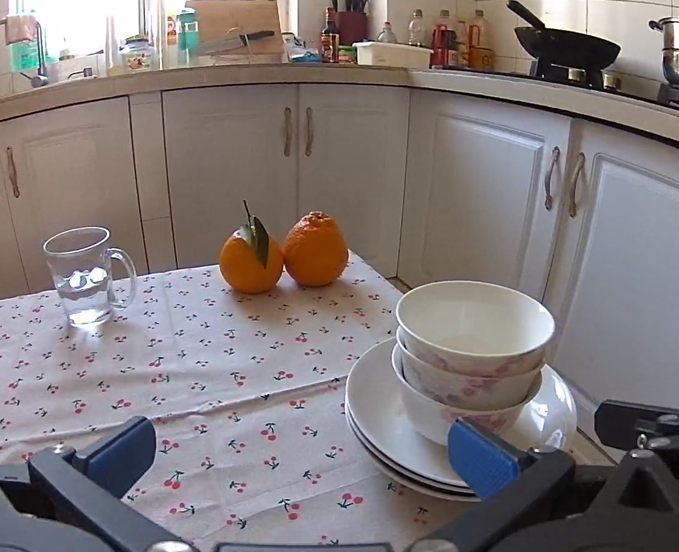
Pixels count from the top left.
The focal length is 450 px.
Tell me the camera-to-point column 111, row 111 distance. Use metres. 1.00
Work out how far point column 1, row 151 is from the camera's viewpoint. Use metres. 0.89
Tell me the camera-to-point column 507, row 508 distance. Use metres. 0.07
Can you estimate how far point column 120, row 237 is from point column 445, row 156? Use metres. 0.95
